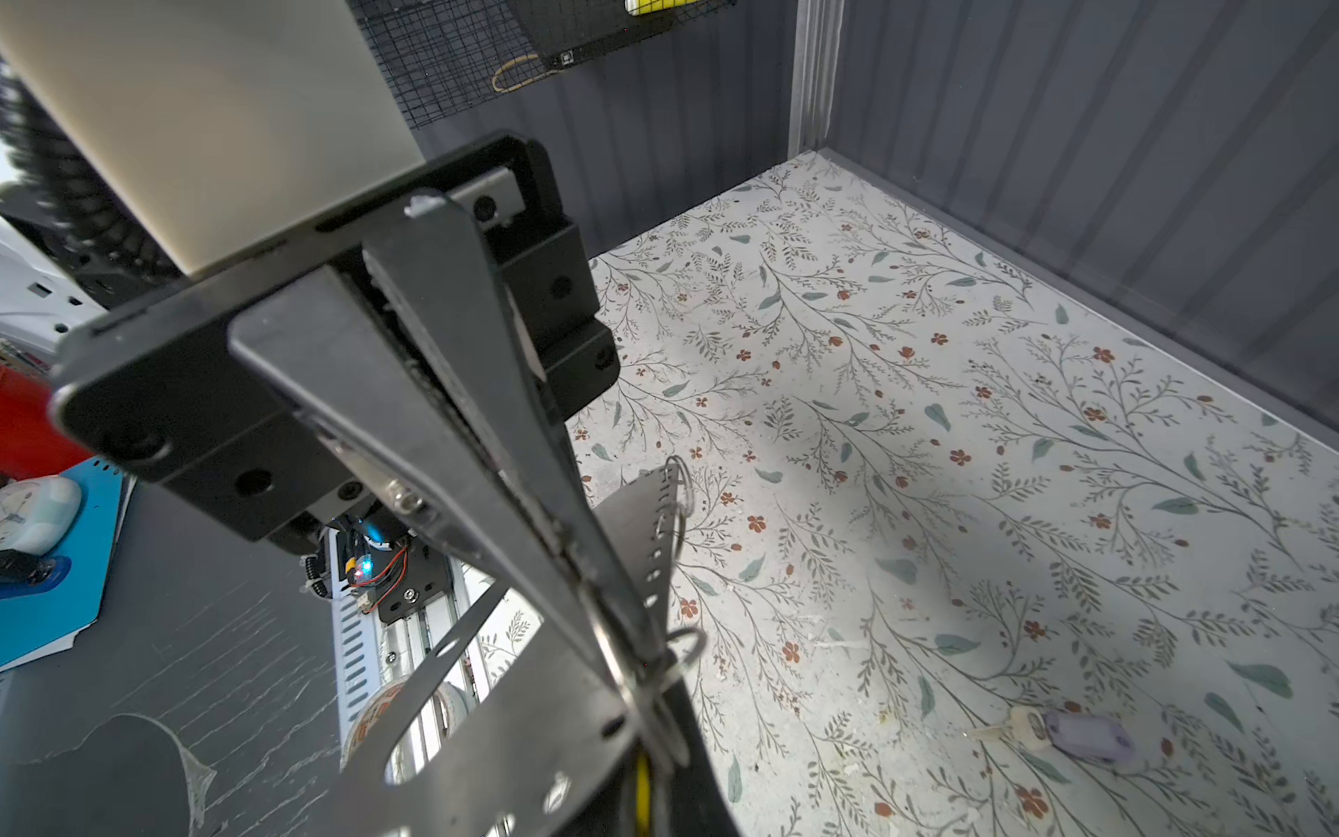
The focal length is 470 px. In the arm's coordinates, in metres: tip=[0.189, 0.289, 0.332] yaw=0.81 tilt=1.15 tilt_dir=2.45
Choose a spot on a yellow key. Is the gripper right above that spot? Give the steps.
Yellow key: at (642, 794)
Going straight down, the gripper lands at: (651, 679)
Error right in the picture: about 0.004 m
Error up in the picture: about -0.018 m
Picture right, in the arm's axes = (cos(yaw), sin(yaw)) = (cos(0.81), sin(0.81)) = (0.689, 0.724)
Picture up, in the arm's axes = (-sin(yaw), cos(yaw)) = (-0.724, 0.689)
Move = error right * picture right + error up * picture up = 0.004 * (0.689, 0.724) + (-0.018) * (-0.724, 0.689) = (0.016, -0.010) m
Target = tip + move = (0.189, 0.289) + (0.016, -0.010) = (0.205, 0.279) m
Distance to move = sqrt(0.016^2 + (-0.010)^2) = 0.019 m
Lined up (within 0.02 m)? 0.019 < 0.02, so yes
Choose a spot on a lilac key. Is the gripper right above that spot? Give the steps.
Lilac key: at (1086, 736)
Going straight down, the gripper lands at: (651, 679)
Error right in the picture: about 0.249 m
Error up in the picture: about 0.023 m, ignoring height (the point only appears below the landing spot because of the viewpoint)
Picture right, in the arm's axes = (cos(yaw), sin(yaw)) = (cos(0.81), sin(0.81)) = (0.689, 0.724)
Picture up, in the arm's axes = (-sin(yaw), cos(yaw)) = (-0.724, 0.689)
Move = error right * picture right + error up * picture up = 0.249 * (0.689, 0.724) + 0.023 * (-0.724, 0.689) = (0.155, 0.196) m
Target = tip + move = (0.189, 0.289) + (0.155, 0.196) = (0.344, 0.485) m
Distance to move = sqrt(0.155^2 + 0.196^2) = 0.250 m
Lined up (within 0.02 m)? 0.250 >= 0.02, so no
